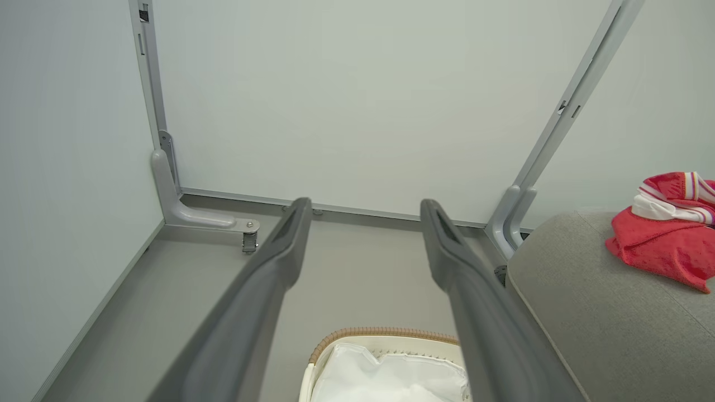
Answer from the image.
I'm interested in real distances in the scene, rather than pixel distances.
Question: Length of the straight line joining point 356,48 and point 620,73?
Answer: 682 mm

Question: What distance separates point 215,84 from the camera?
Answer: 592 mm

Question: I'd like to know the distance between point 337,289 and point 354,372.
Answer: 234 mm

